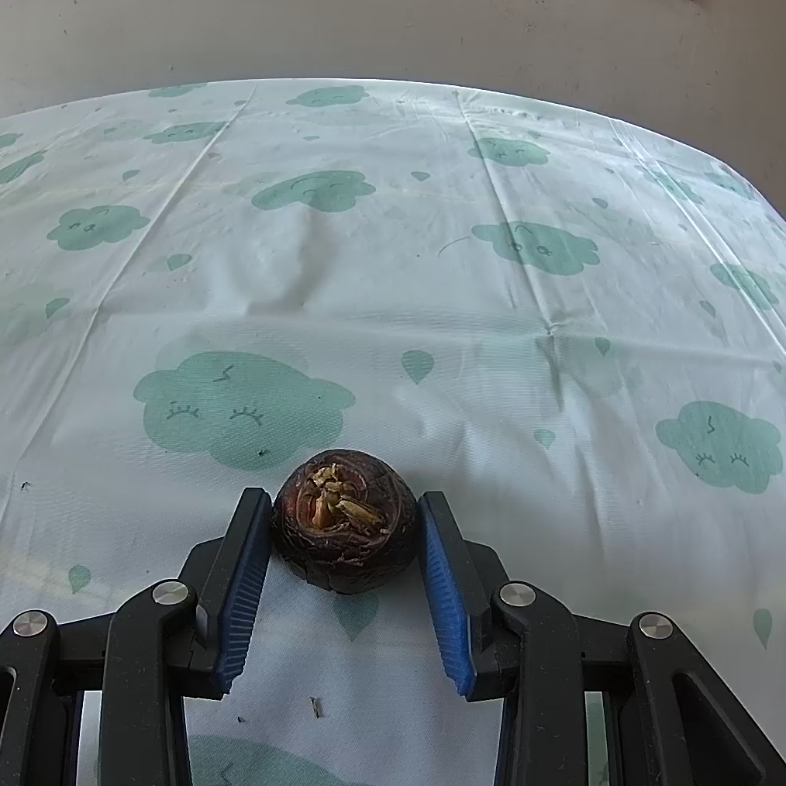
* **the dark brown fruit breadth:** 3 cm
